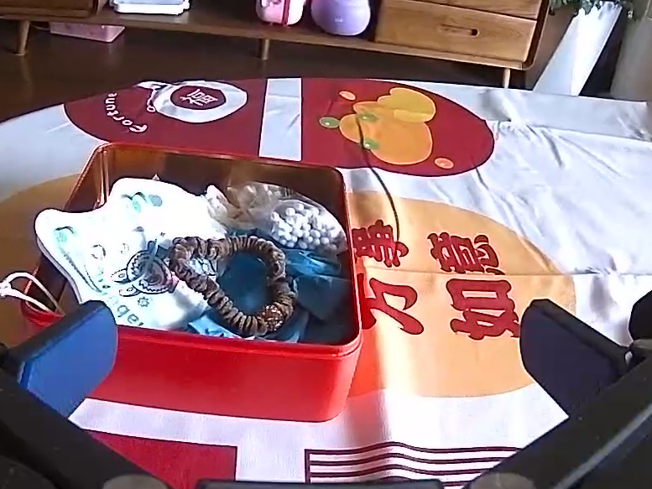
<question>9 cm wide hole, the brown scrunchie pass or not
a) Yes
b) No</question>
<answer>a</answer>
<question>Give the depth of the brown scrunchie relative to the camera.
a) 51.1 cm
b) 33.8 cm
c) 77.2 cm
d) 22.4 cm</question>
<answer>b</answer>
